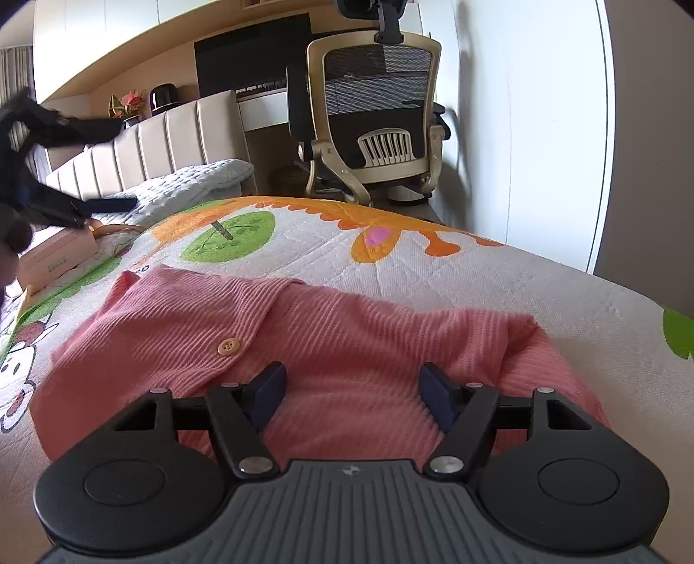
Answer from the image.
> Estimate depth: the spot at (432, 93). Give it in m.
about 0.948 m
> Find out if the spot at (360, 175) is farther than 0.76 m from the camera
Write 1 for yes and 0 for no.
1
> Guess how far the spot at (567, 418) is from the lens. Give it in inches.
about 2.7 in
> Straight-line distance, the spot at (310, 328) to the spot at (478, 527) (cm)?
about 11.7 cm
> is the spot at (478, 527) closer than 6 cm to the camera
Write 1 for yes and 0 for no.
1
